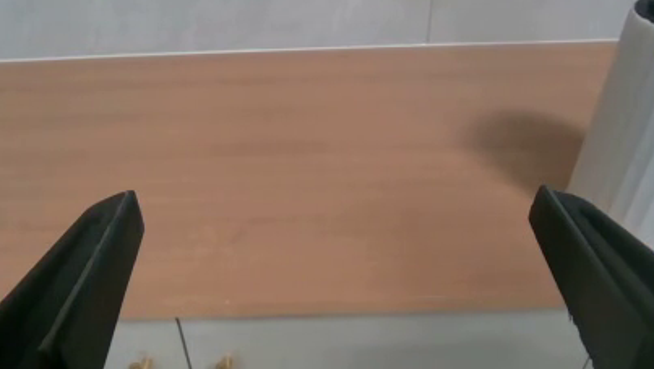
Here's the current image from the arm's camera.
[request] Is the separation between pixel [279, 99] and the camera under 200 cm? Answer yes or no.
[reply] yes
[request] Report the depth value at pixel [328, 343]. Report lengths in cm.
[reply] approximately 48.7 cm
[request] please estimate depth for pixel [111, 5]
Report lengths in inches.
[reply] approximately 35.0 in
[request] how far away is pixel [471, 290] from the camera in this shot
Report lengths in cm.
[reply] approximately 45.5 cm
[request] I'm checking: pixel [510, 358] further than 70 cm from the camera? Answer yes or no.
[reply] no
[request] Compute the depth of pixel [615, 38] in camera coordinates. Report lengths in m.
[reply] approximately 1.000 m
